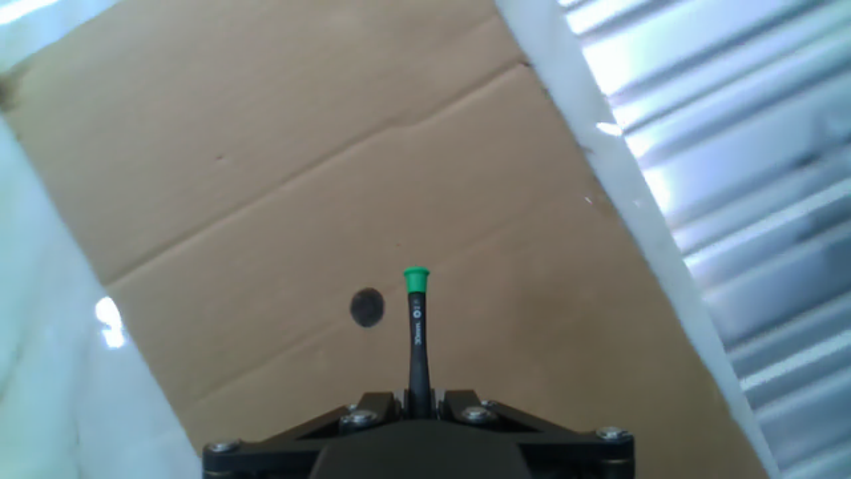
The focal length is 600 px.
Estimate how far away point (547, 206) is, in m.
0.355
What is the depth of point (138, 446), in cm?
37.1
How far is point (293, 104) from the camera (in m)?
0.357
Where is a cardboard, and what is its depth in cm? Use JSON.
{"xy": [287, 148], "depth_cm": 35.8}
